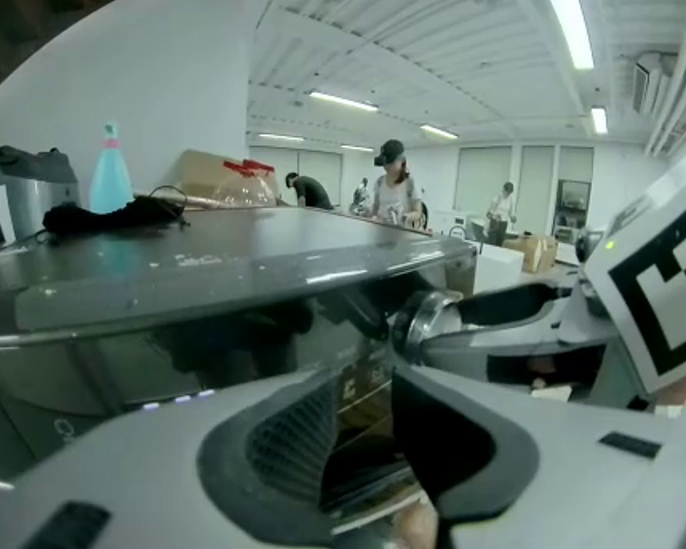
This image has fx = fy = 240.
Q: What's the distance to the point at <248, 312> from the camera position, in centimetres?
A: 11.1 cm
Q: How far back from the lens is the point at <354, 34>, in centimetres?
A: 186.6 cm
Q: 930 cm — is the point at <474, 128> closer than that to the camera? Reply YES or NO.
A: YES
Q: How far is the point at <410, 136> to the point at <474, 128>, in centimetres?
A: 150.4 cm
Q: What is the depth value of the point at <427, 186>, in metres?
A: 5.454 m
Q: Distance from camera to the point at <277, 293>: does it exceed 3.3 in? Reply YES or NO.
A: YES
